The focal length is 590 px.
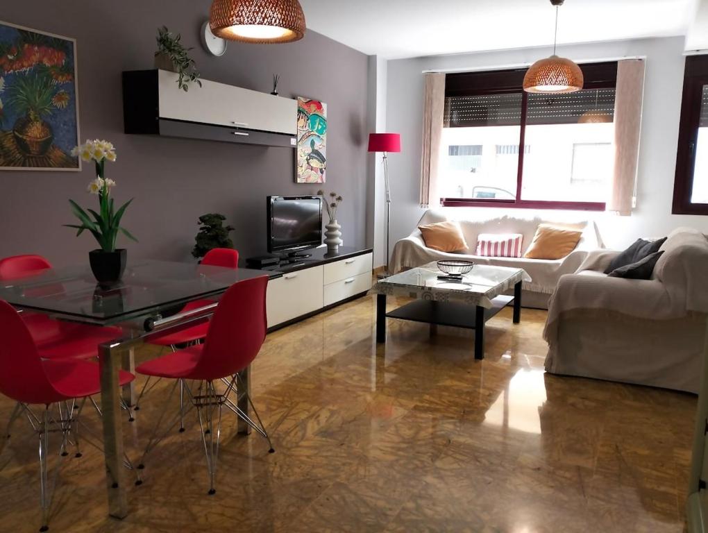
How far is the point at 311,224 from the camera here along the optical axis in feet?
18.6

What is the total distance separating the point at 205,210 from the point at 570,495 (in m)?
3.44

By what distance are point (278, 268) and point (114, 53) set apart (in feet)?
6.55

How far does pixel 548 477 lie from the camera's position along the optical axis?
2551 mm

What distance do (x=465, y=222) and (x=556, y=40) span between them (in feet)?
6.99

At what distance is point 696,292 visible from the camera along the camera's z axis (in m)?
3.44

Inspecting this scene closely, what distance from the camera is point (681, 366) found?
357 centimetres

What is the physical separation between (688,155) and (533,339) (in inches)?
118

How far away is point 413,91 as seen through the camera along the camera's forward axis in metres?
7.35

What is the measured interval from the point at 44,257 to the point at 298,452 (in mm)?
2062

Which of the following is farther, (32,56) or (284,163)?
(284,163)

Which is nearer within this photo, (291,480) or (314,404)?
(291,480)

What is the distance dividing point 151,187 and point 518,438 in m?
2.99

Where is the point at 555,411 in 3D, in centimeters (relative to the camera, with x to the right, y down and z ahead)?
(112, 80, 329)

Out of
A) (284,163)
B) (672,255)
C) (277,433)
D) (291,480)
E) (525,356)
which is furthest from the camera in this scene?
(284,163)

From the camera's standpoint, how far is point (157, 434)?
115 inches

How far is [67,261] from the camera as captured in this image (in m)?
3.76

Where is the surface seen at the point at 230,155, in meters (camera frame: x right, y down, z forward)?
(-1.04, -0.93, 5.01)

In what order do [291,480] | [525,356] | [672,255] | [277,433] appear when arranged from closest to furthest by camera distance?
1. [291,480]
2. [277,433]
3. [672,255]
4. [525,356]

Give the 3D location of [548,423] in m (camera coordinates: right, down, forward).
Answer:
(1.02, 0.83, 3.12)

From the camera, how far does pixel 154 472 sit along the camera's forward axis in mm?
2555

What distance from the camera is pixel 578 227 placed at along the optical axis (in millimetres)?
6211

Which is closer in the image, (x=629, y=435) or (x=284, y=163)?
(x=629, y=435)
